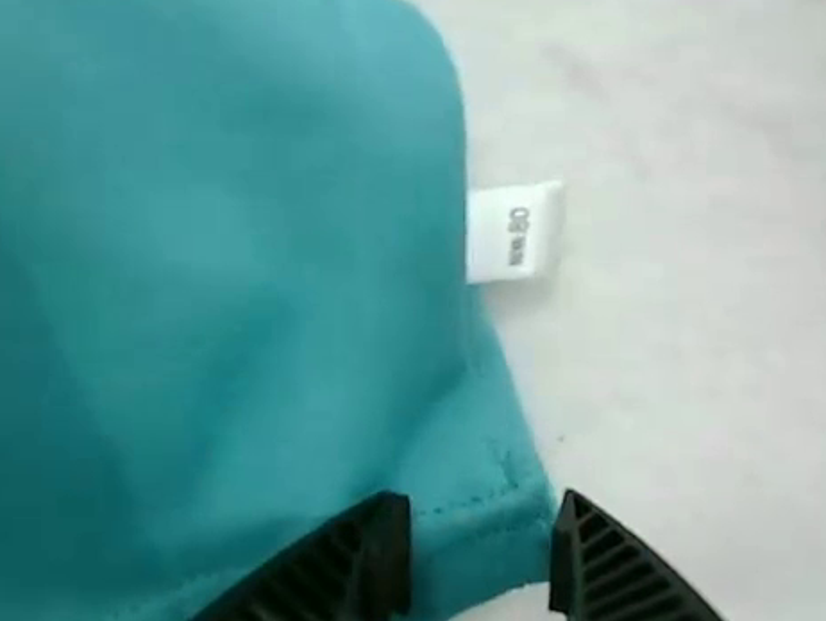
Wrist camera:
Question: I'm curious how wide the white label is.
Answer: 1.4 cm.

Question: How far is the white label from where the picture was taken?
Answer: 12.5 cm.

